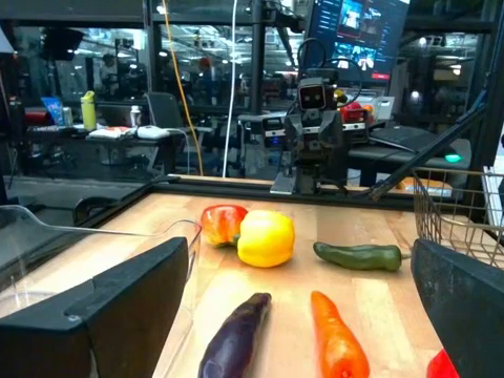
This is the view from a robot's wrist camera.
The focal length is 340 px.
**Question:** If the long shiny eggplant were slid left in the camera's view with the gripper held still, would the two get closer?
**Answer:** no

**Question:** Which horizontal direction in the camera image points from the long shiny eggplant toward the carrot: right or left?
**Answer:** right

**Question:** To bring the camera into contact with one of the red bell pepper at column 222, row 215 or the carrot, which needs more travel?
**Answer:** the red bell pepper

**Question:** Which of left or right would make the claim 'the carrot isn't on the gripper's ___' a lie, judging by the camera view?
**Answer:** right

**Question:** Would a student be correct in claiming the camera is closer to the red bell pepper at column 222, row 215 than to the long shiny eggplant?
**Answer:** no

**Question:** If the red bell pepper at column 222, row 215 slid a bit leftward in the camera's view, would the room between it and the gripper become smaller or larger?
**Answer:** larger

